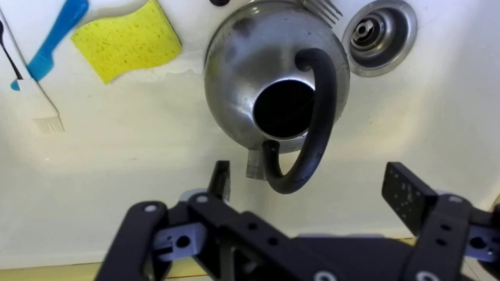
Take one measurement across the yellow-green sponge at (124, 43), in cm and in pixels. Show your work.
Real size ≈ 12.1 cm
Endpoints: (85, 58), (171, 26)
Size in the image = √((171 - 85)² + (58 - 26)²) = 92 px
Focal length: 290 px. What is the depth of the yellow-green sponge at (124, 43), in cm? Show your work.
Distance from the camera = focal length × real size / size in the image = 290 × 12.1 / 92 = 38.1 cm
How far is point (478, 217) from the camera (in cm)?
11.2
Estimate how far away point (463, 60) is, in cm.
40.3
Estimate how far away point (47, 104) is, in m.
0.41
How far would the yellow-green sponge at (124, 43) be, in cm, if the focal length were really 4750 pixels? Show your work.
Distance from the camera = focal length × real size / size in the image = 4750 × 12.1 / 92 = 624.7 cm
